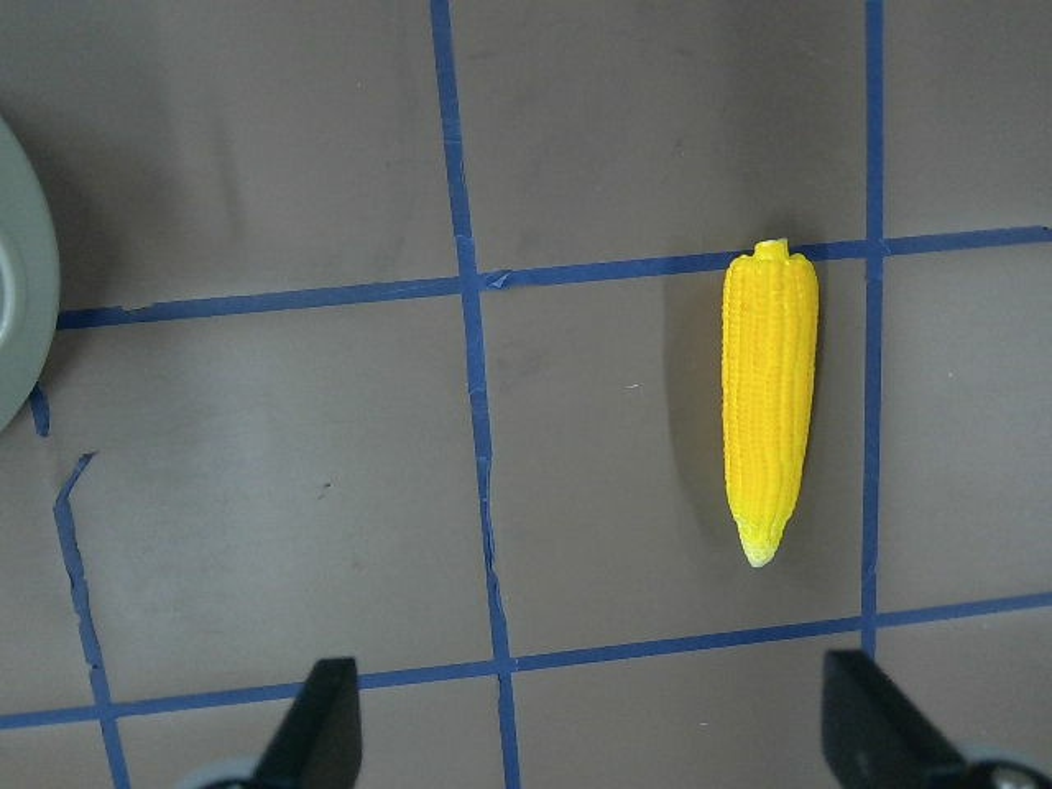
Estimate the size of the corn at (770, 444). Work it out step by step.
Actual span ~ 18.5 cm
Edge pixels: (770, 240), (770, 559)
Span in the image = 559 - 240 = 319 px
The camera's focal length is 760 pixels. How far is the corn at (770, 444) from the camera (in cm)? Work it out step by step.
Distance from the camera = focal length * actual span / span in the image = 760 * 18.5 / 319 = 44.1 cm
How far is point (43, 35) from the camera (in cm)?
38.8
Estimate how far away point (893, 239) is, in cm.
44.5
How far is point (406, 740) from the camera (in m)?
0.488
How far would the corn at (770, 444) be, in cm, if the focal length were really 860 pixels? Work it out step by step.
Distance from the camera = focal length * actual span / span in the image = 860 * 18.5 / 319 = 49.9 cm
